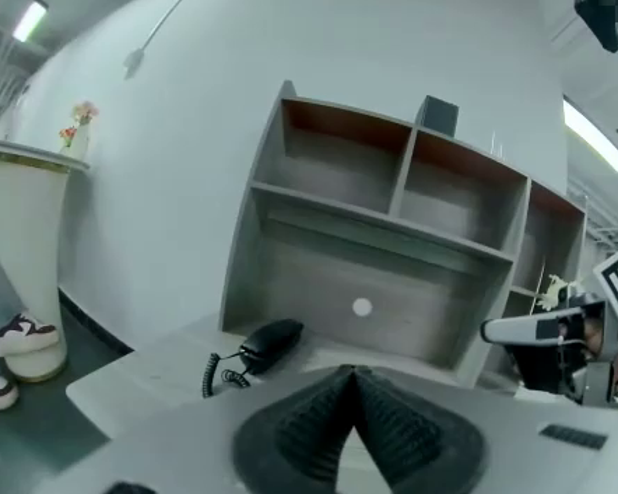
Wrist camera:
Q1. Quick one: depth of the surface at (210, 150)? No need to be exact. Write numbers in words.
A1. sixty-four centimetres

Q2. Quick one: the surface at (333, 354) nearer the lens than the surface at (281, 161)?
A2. yep

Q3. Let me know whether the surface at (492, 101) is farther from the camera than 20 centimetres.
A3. yep

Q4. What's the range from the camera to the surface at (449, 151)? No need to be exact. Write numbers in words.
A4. forty-one centimetres

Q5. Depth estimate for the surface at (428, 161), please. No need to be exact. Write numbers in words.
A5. forty-nine centimetres

